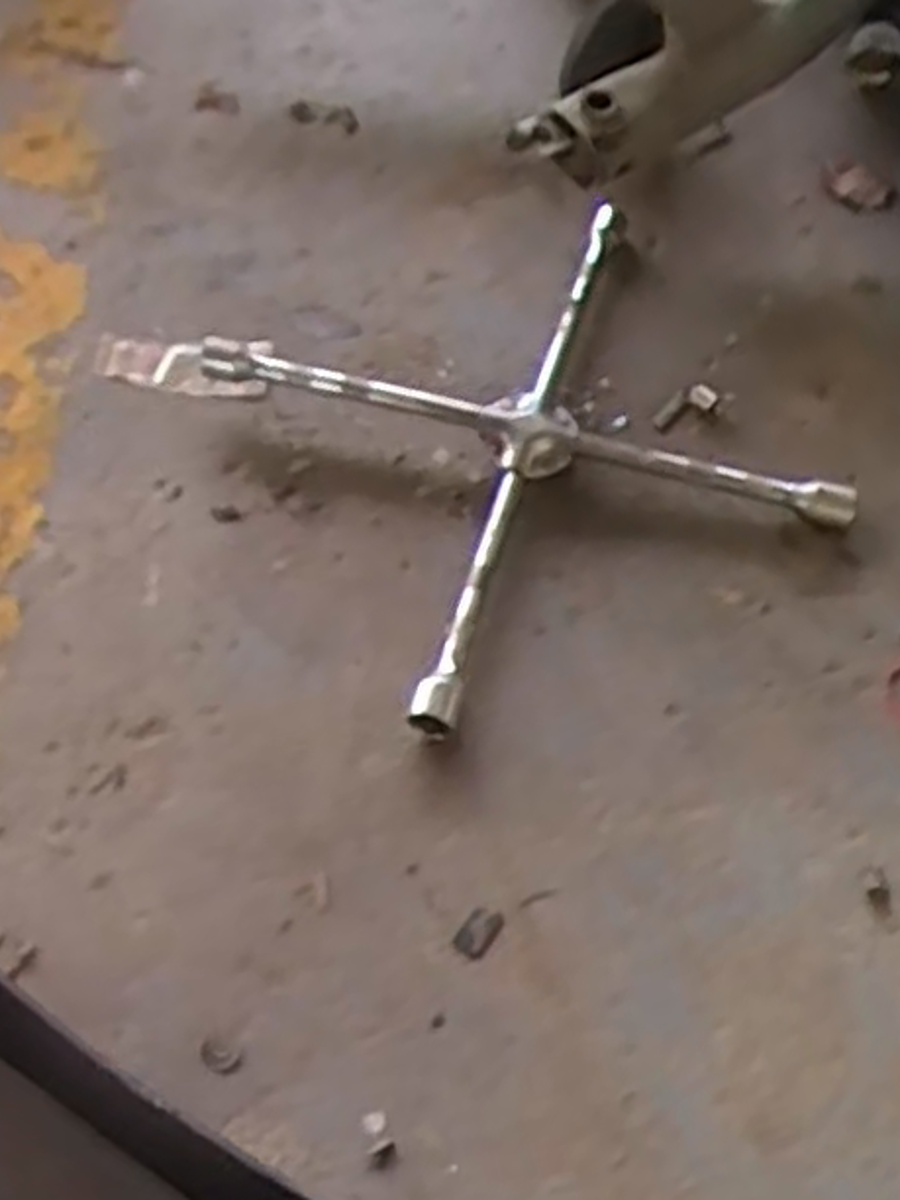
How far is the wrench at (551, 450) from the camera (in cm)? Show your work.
Opposite edges: (411, 720), (858, 489)
Real size across the view ≈ 33.7 cm
Apparent size = √((858 − 411)² + (720 − 489)²) = 503 px
Focal length ≈ 1330 px
Depth = focal length × real size ÷ apparent size = 1330 × 33.7 ÷ 503 = 89.1 cm
